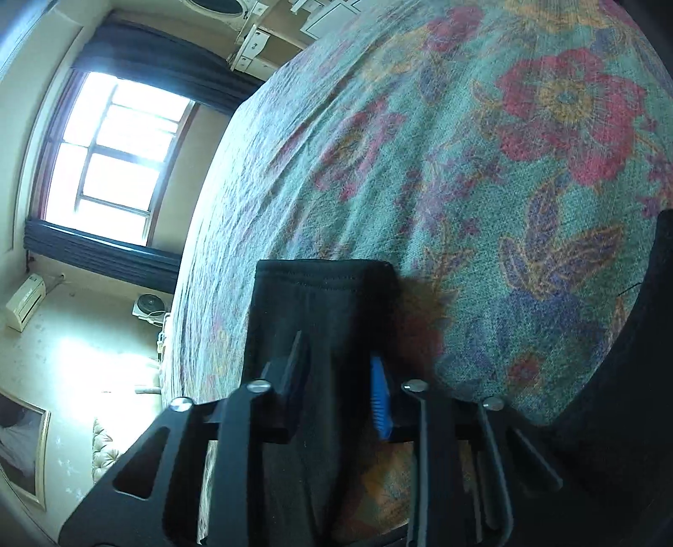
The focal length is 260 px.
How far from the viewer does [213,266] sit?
17.73 inches

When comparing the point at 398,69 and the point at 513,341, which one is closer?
the point at 513,341

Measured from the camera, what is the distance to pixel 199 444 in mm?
58

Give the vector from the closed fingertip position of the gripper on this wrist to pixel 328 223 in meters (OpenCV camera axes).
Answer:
(-0.008, -0.070, 0.046)

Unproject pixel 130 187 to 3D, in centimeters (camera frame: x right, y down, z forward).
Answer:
(-268.2, -110.0, 240.4)

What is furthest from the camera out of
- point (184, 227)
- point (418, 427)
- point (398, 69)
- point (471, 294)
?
point (184, 227)

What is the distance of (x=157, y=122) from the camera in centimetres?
224.4

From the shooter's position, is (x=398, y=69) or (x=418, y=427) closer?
(x=418, y=427)

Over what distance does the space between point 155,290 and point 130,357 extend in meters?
1.41

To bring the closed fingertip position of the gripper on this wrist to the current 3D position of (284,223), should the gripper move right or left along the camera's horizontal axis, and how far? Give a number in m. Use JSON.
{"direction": "left", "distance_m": 0.049}

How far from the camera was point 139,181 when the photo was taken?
2450mm

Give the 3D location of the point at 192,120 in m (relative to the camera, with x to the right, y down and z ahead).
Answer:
(-1.795, -1.871, 2.406)

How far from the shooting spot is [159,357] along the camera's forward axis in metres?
1.89

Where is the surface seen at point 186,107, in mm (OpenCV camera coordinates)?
(-1906, -2068, 2342)

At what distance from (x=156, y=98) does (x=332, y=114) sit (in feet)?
11.72

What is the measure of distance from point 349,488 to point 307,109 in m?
0.36

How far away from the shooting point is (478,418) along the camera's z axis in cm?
6.3

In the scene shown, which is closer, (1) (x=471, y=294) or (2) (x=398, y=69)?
(1) (x=471, y=294)

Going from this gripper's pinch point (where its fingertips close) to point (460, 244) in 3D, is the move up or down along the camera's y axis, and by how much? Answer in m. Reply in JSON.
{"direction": "up", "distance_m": 0.048}

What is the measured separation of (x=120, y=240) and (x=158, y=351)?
1732 millimetres

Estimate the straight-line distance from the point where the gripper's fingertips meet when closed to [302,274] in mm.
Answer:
45

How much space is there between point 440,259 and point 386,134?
3.59 inches

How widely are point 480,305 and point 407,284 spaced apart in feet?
0.12

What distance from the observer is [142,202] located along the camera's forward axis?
101.40 inches

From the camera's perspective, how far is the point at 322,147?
0.677ft

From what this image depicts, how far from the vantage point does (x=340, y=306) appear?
0.394 feet

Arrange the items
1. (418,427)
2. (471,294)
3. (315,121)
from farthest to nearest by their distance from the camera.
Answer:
(315,121) → (471,294) → (418,427)
